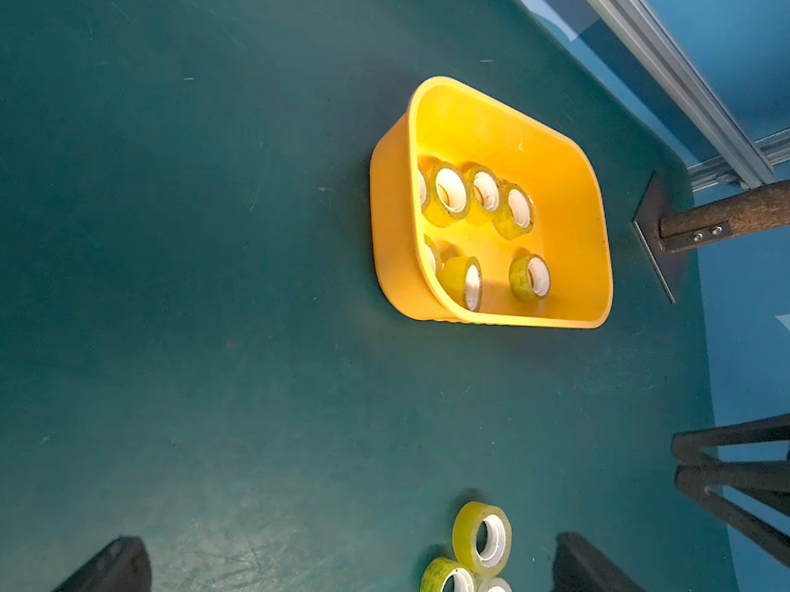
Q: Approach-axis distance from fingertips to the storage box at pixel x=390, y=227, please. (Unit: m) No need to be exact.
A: About 0.20 m.
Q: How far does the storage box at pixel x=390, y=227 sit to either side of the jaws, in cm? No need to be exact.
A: Right by 3 cm.
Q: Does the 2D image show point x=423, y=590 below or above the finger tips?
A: Below.
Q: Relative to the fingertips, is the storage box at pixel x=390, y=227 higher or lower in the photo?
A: Higher.
